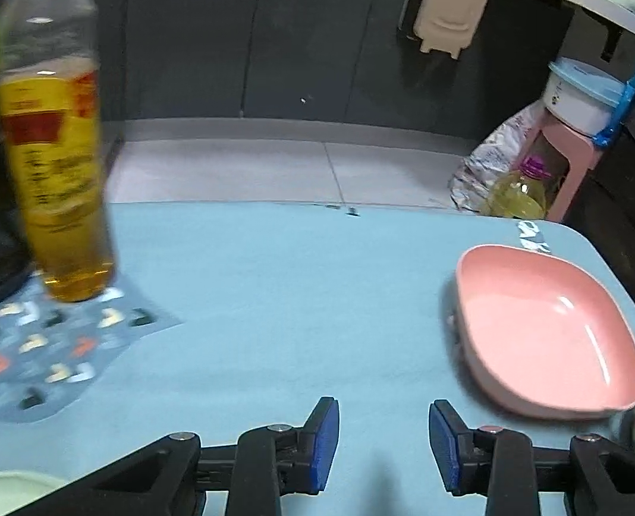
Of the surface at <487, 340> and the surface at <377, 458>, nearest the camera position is the surface at <377, 458>.
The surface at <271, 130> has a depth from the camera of 144.5 cm.
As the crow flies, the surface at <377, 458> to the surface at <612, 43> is 146.6 cm.
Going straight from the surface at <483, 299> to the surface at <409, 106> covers 128.0 cm.
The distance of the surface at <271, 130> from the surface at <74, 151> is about 129.9 cm.
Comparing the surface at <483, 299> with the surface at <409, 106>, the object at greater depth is the surface at <409, 106>.
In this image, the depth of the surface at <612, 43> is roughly 106.6 cm.
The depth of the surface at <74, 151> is 20.0 cm.
